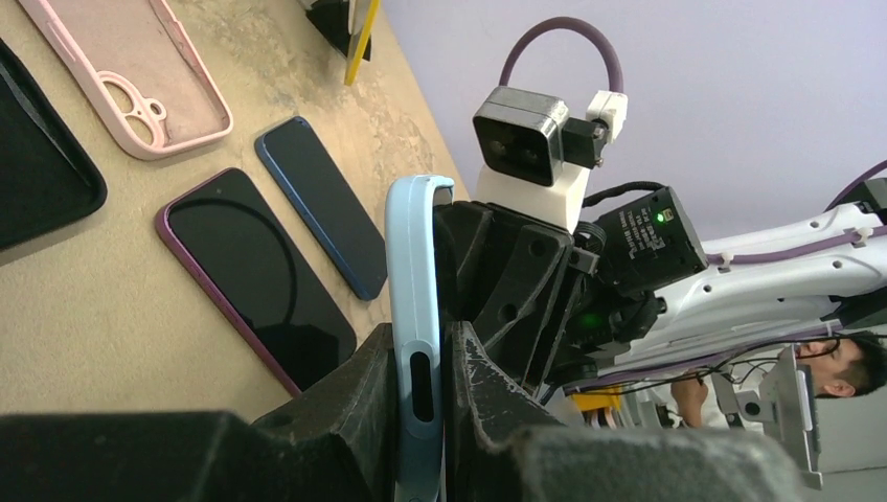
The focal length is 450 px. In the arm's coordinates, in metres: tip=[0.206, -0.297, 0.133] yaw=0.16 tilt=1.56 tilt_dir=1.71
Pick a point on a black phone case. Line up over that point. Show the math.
Black phone case: at (53, 190)
Going straight down, the gripper lands at: (172, 410)
Offset right in the picture ≈ -0.085 m
Offset up in the picture ≈ 0.059 m
Picture right, in the arm's axes = (cos(yaw), sin(yaw)) = (cos(0.16), sin(0.16)) = (0.987, 0.159)
Picture up, in the arm's axes = (-sin(yaw), cos(yaw)) = (-0.159, 0.987)
Move = offset right × picture right + offset up × picture up = -0.085 × (0.987, 0.159) + 0.059 × (-0.159, 0.987) = (-0.093, 0.045) m
New position = tip + move = (0.206, -0.297) + (-0.093, 0.045) = (0.113, -0.252) m
Length of the move = √((-0.093)² + 0.045²) = 0.103 m
Already lined up (within 0.02 m)? 0.103 ≥ 0.02, so no
